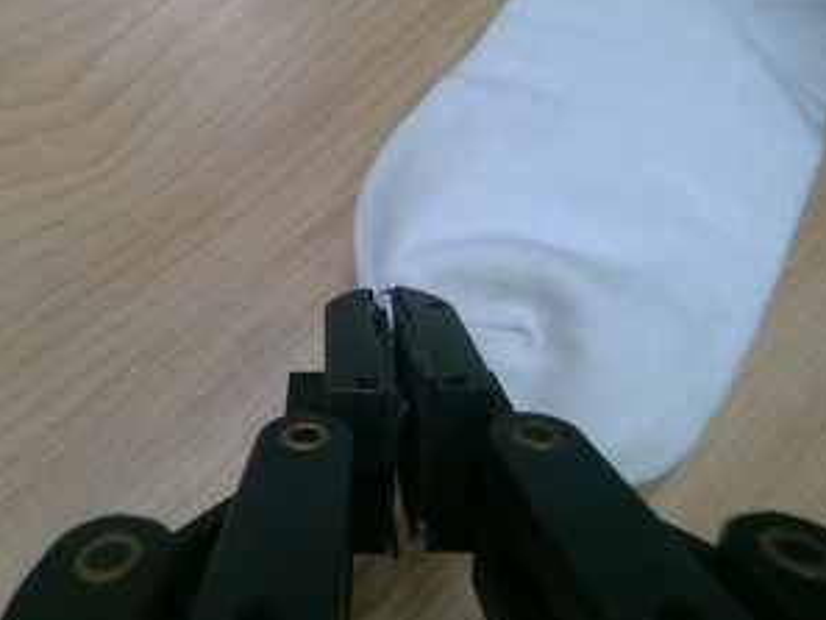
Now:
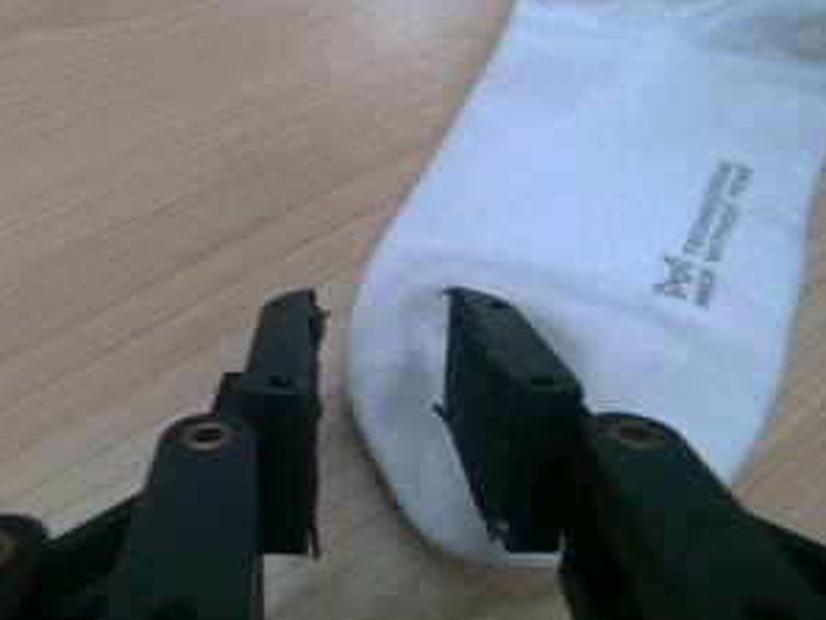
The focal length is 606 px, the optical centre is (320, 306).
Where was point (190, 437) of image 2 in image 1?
on the gripper
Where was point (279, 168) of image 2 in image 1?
out of view
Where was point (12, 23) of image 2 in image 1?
out of view
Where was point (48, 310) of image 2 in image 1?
out of view
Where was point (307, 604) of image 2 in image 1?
out of view
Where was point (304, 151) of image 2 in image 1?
out of view
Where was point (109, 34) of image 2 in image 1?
out of view
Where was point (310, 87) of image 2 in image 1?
out of view
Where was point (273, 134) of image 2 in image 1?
out of view
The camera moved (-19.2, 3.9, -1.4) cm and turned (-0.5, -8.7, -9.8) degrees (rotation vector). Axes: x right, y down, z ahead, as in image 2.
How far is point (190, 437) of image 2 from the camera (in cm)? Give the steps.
In image 1: it moves with the camera, so can't triangulate
Depth by eye ≈ 6.7 cm
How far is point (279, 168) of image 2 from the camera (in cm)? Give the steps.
In image 1: out of view, so can't triangulate
Depth by eye ≈ 15.1 cm
